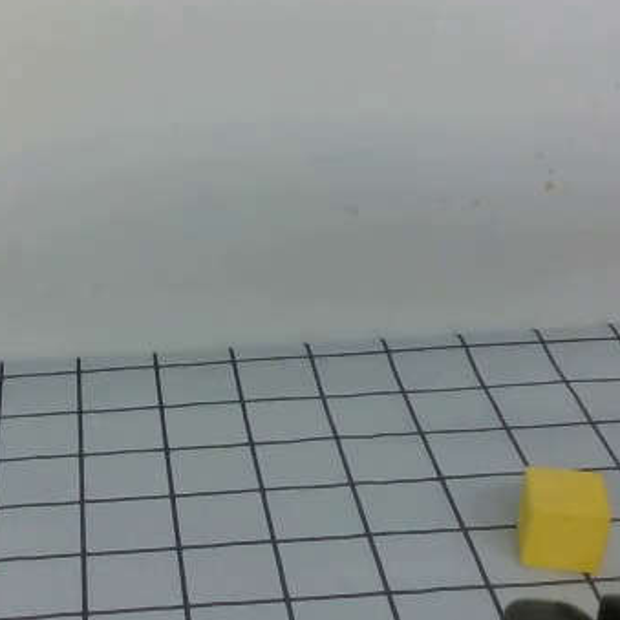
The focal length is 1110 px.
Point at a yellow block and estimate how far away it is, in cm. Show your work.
Location: (562, 503)
Edges: (559, 570), (568, 470)
Apparent size = sqrt((568 - 559)**2 + (570 - 470)**2) = 100 px
Real size ~ 5.0 cm
Depth = focal length * real size / apparent size = 1110 * 5.0 / 100 = 55.5 cm
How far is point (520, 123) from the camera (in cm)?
65.4
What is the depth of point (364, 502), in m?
0.609
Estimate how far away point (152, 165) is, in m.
0.658
